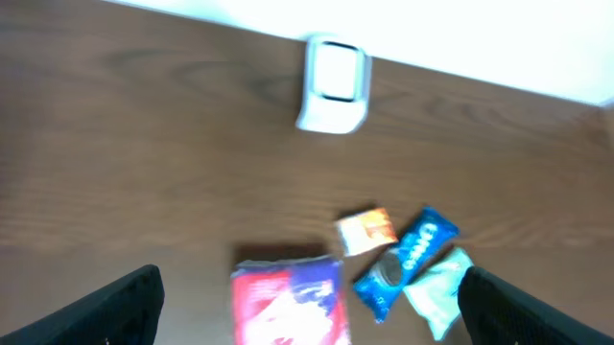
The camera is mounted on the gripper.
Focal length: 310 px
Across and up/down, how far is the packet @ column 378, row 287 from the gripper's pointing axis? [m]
Right 0.10 m, down 0.26 m
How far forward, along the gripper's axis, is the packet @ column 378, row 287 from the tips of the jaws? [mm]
247 mm
